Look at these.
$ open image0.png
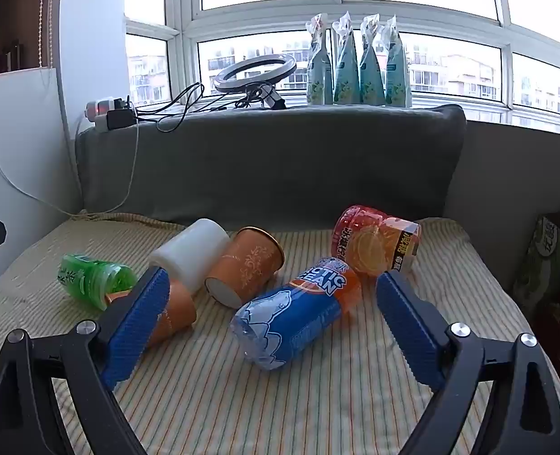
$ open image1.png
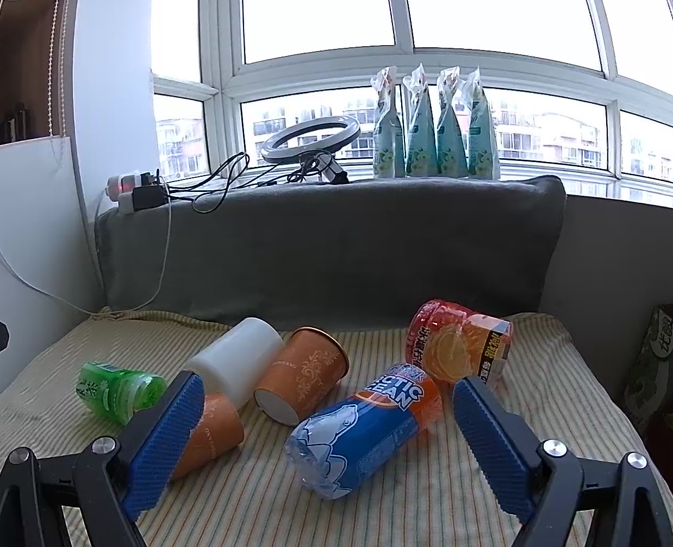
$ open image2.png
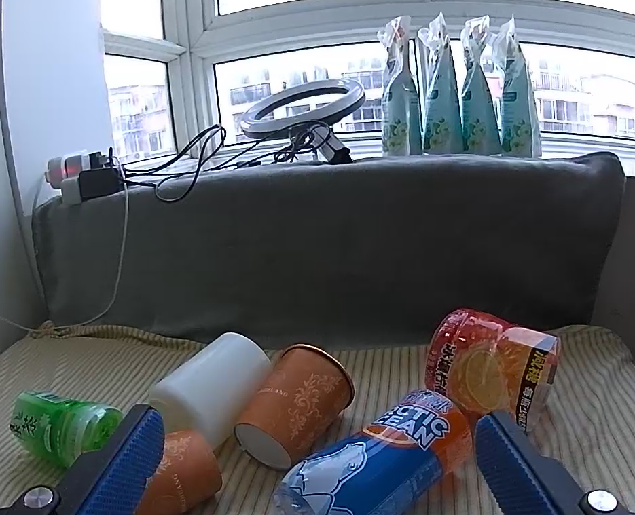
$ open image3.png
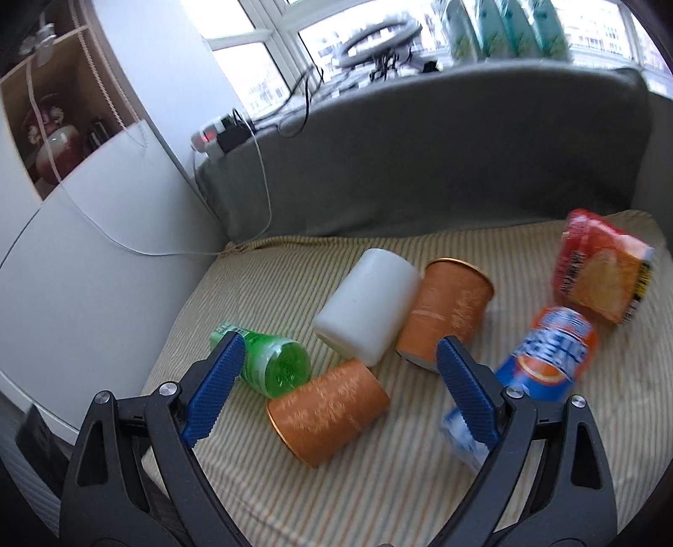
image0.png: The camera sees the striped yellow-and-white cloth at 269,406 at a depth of 202 millimeters.
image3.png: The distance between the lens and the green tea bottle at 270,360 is 222 millimeters.
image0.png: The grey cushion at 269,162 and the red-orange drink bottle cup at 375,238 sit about 250 millimeters from each other.
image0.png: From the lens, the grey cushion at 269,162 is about 476 millimeters away.
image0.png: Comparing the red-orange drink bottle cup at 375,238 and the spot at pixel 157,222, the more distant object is the spot at pixel 157,222.
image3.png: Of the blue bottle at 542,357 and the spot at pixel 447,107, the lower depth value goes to the blue bottle at 542,357.
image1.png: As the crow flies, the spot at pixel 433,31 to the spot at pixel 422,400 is 1273 millimeters.
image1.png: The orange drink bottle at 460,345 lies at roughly 292 millimeters from the camera.
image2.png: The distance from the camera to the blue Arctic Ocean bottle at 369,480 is 203 millimeters.
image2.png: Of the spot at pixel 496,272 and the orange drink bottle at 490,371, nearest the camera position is the orange drink bottle at 490,371.
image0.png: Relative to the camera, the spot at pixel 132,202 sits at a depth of 548 millimeters.
